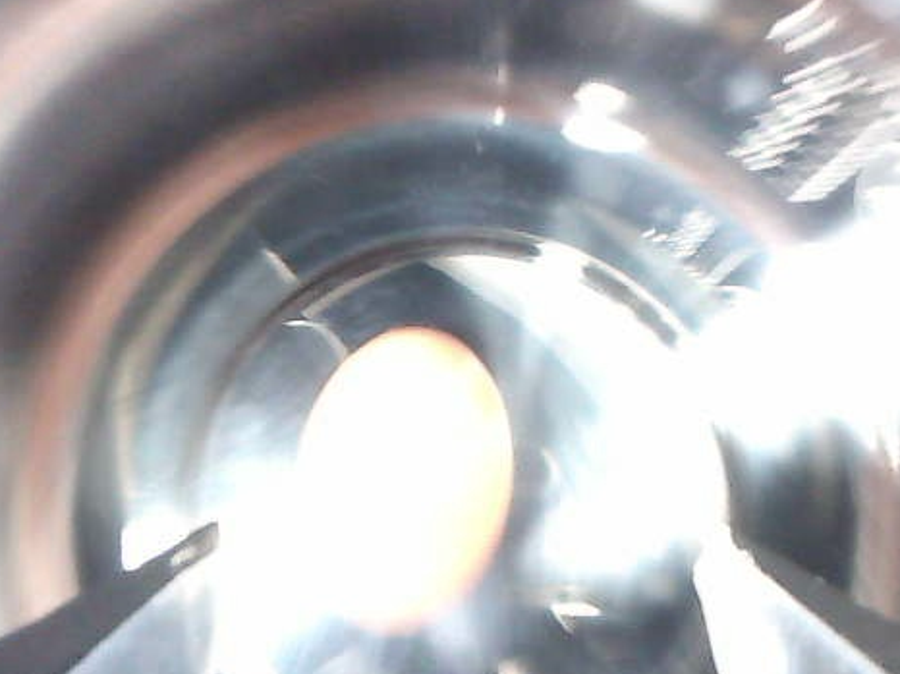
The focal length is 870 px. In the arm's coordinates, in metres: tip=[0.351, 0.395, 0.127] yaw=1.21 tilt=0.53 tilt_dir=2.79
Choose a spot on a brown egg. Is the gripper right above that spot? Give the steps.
Brown egg: at (406, 437)
Spot straight below the gripper: (466, 539)
Gap right in the image ≈ -0.011 m
Gap up in the image ≈ 0.018 m
Image right, in the arm's axes = (cos(yaw), sin(yaw)) = (cos(1.21), sin(1.21)) = (0.353, 0.936)
Image up, in the arm's axes = (-sin(yaw), cos(yaw)) = (-0.936, 0.353)
Move = gap right × image right + gap up × image up = -0.011 × (0.353, 0.936) + 0.018 × (-0.936, 0.353) = (-0.021, -0.004) m
Target = tip + move = (0.351, 0.395) + (-0.021, -0.004) = (0.330, 0.391) m
Length of the move = √((-0.021)² + (-0.004)²) = 0.021 m
Lined up (within 0.02 m)? 0.021 ≥ 0.02, so no
